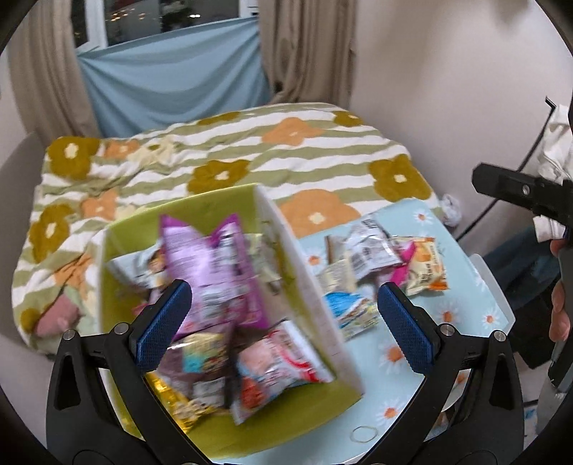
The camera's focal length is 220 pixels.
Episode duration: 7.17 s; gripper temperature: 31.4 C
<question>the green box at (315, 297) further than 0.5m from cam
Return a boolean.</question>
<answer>False</answer>
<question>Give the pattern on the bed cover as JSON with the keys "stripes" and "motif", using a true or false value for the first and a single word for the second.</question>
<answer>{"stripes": true, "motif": "flowers"}</answer>
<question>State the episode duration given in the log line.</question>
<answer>The episode duration is 7.17 s.</answer>
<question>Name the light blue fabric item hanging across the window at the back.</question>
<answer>A curtain or cloth</answer>
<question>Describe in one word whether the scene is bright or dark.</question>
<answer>Bright</answer>
